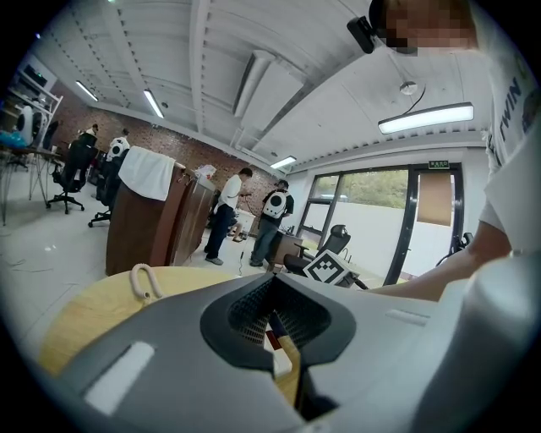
Seen from the camera, the spot at pixel (183, 213) lies at a depth of 0.8 meters.
The estimated depth of the spot at pixel (182, 224) from the camera is 0.8 meters.
The estimated depth of the spot at pixel (341, 187) from the camera is 2.8 meters.
From the camera's viewpoint, the closer of the spot at pixel (296, 147) and the spot at pixel (215, 278) is the spot at pixel (215, 278).
Taking depth into account, the spot at pixel (183, 213) and the spot at pixel (296, 147) are 3.1 meters apart.
